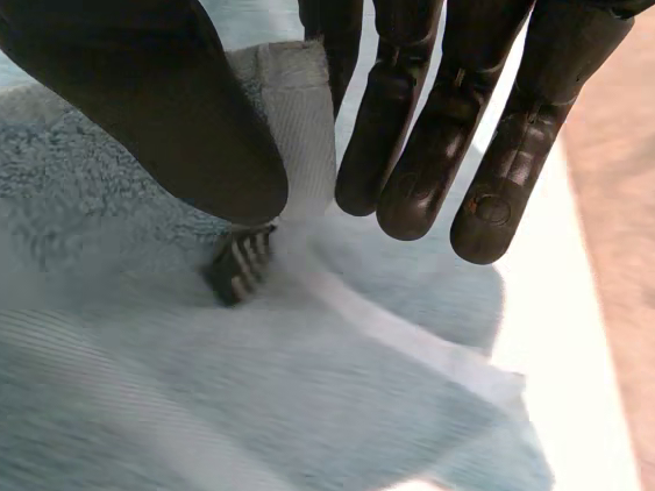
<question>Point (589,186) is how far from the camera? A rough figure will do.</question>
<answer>0.61 metres</answer>
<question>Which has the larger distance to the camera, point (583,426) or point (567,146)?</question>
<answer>point (567,146)</answer>
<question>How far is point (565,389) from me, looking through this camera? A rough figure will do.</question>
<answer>0.49 metres</answer>
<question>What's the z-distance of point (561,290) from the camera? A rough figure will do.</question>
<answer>0.54 metres</answer>
